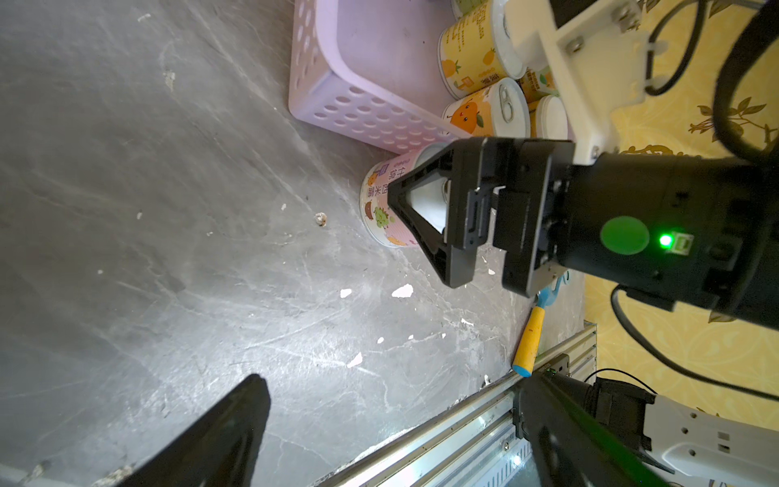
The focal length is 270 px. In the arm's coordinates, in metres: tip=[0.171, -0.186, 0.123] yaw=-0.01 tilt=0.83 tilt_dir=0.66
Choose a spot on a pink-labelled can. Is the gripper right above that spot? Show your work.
Pink-labelled can: pixel (385, 227)
Where the gripper would land: (278, 316)
Gap right in the picture ≈ 0.072 m
Gap up in the picture ≈ 0.058 m
Picture right, in the arm's axes = (cos(yaw), sin(yaw)) = (cos(-0.01), sin(-0.01)) = (1.000, -0.010)
Picture up, in the arm's axes = (-sin(yaw), cos(yaw)) = (0.010, 1.000)
Move = gap right × picture right + gap up × picture up = 0.072 × (1.000, -0.010) + 0.058 × (0.010, 1.000) = (0.073, 0.057) m
Target = tip + move = (0.171, -0.186) + (0.073, 0.057) = (0.244, -0.129) m
Distance to move = √(0.073² + 0.057²) = 0.093 m
Lined up (within 0.02 m)? 0.093 ≥ 0.02, so no
